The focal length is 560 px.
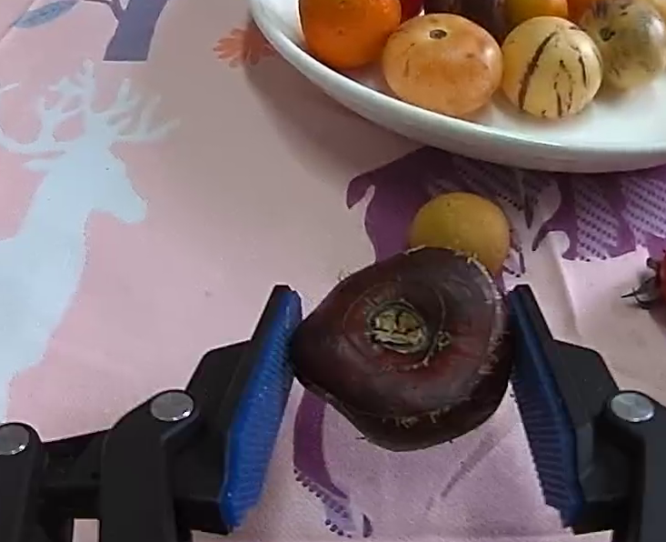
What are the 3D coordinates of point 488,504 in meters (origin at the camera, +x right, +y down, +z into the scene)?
(0.037, 0.061, 0.130)

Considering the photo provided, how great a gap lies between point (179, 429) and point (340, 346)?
0.128ft

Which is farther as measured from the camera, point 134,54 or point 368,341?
point 134,54

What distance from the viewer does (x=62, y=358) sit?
15.5cm

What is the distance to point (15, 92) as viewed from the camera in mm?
230

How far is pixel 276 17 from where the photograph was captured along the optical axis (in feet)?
0.660

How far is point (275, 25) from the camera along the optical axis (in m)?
0.193

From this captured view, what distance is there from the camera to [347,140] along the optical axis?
0.204m

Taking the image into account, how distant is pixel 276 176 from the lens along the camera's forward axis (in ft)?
0.644

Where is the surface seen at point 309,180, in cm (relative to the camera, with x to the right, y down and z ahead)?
(-0.8, -3.1, 19.4)

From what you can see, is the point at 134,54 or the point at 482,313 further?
the point at 134,54

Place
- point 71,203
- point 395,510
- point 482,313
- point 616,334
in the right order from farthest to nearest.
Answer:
point 71,203, point 616,334, point 395,510, point 482,313

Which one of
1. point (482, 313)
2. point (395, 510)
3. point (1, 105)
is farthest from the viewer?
point (1, 105)

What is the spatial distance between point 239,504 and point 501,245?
10.9cm

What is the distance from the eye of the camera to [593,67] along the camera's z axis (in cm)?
17.6

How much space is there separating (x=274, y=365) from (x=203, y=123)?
139 millimetres

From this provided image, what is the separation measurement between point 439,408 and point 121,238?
12.7cm

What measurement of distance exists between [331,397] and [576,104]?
5.60 inches

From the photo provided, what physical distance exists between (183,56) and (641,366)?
0.743ft

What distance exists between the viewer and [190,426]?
83mm

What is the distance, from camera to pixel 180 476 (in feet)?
0.249

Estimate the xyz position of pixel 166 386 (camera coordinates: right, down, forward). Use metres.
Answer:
(-0.047, 0.034, 0.152)

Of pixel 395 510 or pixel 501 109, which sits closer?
pixel 395 510
